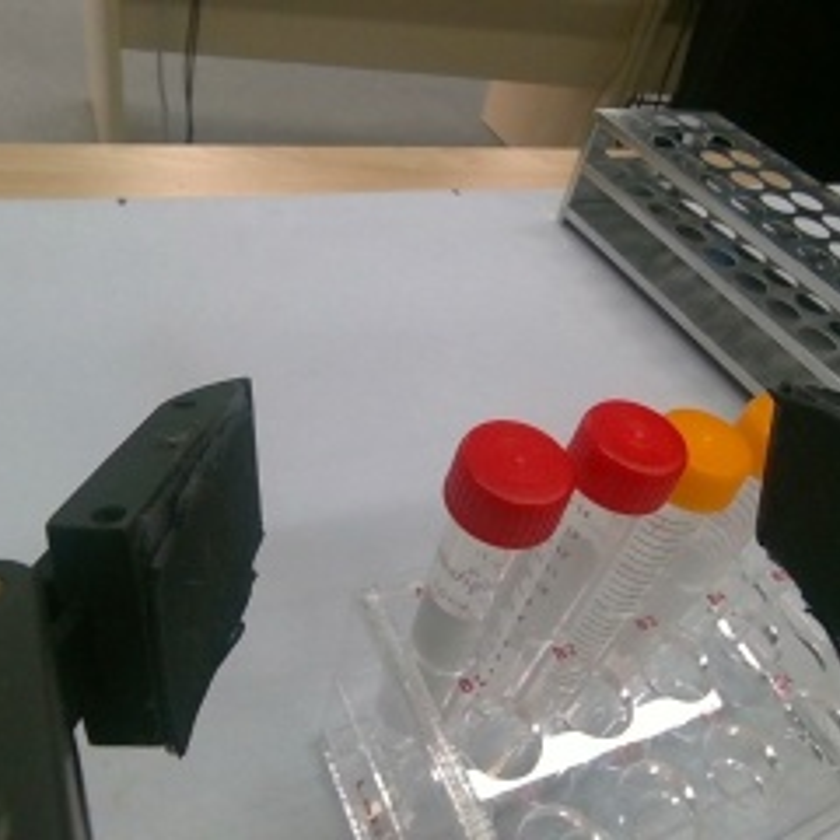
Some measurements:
- If x increases rightward in the image, is the image x of the red cap @ column 509, row 481 minus the image x of the orange cap @ column 719, row 463 positive or negative?
- negative
- If the red cap @ column 509, row 481 started tipping sideways toward the orange cap @ column 719, row 463, which side of the red cap @ column 509, row 481, left or right as the camera sees it, would need a brace?
- right
